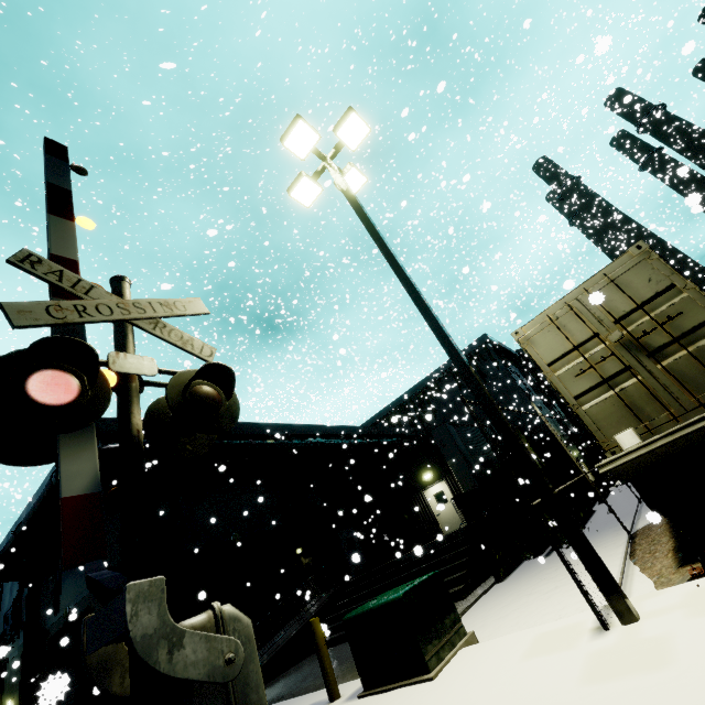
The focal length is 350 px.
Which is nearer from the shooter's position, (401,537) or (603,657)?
(603,657)

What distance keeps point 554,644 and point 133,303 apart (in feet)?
20.0

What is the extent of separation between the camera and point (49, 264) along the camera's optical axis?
3.38m

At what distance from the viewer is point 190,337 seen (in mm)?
4066

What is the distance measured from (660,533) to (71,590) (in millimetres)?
21388

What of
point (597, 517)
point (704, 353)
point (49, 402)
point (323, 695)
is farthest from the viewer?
point (597, 517)

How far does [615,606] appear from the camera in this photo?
12.7 feet

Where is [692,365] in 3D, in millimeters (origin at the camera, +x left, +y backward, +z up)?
(-5088, -5277, -190)

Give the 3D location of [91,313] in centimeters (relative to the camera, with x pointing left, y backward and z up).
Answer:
(246, -333, 37)

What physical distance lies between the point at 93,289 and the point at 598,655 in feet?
20.2

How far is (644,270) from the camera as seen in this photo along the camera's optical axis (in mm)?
5840

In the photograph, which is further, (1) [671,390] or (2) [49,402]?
(1) [671,390]

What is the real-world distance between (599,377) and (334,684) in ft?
22.6

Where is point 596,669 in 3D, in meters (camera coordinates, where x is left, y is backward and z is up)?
(-2.23, -3.22, -2.90)

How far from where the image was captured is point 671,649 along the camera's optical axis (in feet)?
9.81

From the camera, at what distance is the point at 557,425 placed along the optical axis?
37.4 meters

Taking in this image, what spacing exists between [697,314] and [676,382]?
1078mm

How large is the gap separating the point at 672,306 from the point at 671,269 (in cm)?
61

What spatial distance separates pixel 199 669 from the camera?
6.98 feet

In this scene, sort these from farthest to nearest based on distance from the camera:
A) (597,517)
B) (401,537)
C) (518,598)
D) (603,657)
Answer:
(401,537), (597,517), (518,598), (603,657)

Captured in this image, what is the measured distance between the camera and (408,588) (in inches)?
219

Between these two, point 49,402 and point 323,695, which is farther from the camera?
point 323,695

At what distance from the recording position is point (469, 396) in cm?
3606
